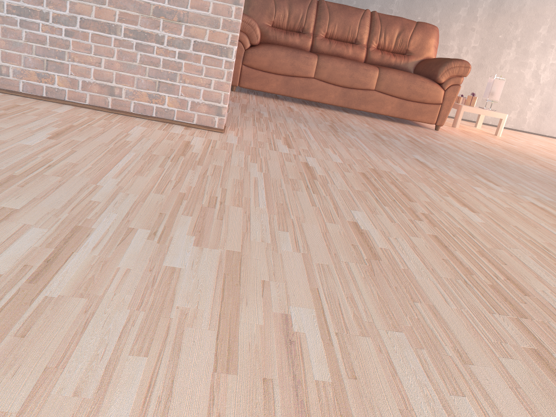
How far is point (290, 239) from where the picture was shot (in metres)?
1.29

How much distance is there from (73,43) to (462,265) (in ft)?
6.47

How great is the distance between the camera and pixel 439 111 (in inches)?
174

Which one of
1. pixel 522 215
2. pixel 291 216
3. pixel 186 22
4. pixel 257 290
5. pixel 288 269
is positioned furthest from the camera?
pixel 186 22

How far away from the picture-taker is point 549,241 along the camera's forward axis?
1753mm

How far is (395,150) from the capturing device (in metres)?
2.97

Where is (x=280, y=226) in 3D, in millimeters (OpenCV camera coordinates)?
(7, 50, 1367)

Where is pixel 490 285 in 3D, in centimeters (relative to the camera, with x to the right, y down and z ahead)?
(56, 20, 126)

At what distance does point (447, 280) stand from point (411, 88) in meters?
3.39

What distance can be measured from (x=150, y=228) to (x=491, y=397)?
81 cm

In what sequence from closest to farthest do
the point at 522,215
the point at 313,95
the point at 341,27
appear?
the point at 522,215 < the point at 313,95 < the point at 341,27

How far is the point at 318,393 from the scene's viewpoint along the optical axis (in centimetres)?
73

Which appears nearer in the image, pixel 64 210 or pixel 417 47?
pixel 64 210

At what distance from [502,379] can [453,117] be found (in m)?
5.84

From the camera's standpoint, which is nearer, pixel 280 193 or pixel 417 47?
pixel 280 193

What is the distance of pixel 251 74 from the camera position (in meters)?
4.20

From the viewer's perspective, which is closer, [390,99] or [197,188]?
[197,188]

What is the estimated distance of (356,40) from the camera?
4.82 metres

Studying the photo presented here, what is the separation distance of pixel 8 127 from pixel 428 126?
383 centimetres

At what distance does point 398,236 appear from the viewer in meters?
1.48

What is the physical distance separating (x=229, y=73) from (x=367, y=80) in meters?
2.22

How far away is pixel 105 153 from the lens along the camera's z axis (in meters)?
1.70

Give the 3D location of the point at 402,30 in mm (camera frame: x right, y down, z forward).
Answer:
(1250, -1798, 4853)
